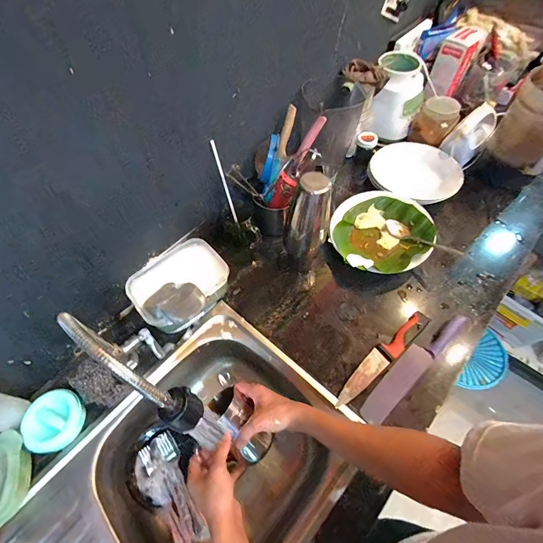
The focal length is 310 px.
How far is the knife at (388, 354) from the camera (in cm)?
60.2
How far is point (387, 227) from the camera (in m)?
0.691
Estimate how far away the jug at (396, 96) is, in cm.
89.0
